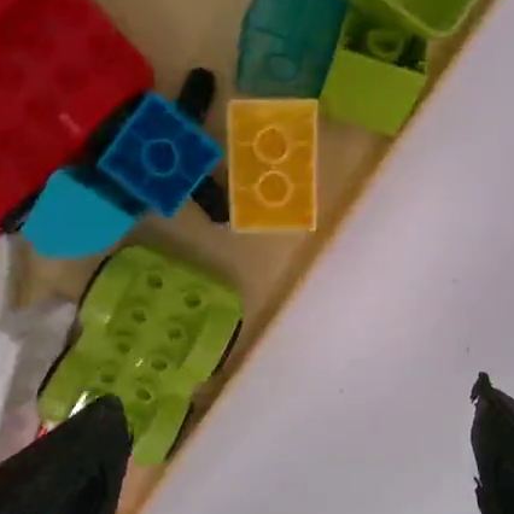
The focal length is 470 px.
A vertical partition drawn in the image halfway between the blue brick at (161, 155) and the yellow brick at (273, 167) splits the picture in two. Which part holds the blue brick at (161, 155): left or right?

left

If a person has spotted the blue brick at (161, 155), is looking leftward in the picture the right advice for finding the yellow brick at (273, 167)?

no

